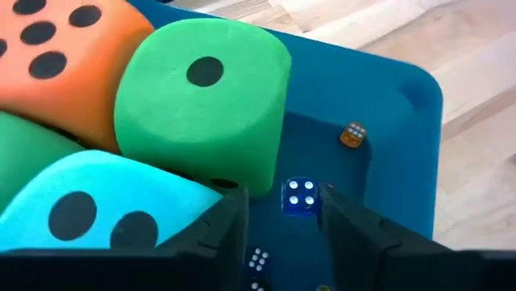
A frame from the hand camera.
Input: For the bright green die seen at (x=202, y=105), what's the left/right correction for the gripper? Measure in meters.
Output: 0.036 to the left
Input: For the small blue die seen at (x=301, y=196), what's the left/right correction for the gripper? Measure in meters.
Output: 0.006 to the right
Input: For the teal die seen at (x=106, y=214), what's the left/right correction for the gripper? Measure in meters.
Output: 0.067 to the left
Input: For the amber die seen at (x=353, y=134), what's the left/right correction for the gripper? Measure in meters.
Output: 0.056 to the right
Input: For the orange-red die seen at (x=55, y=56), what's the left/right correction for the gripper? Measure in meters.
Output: 0.107 to the left
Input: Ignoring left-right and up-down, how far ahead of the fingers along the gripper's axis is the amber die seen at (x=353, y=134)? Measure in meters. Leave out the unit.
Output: 0.081
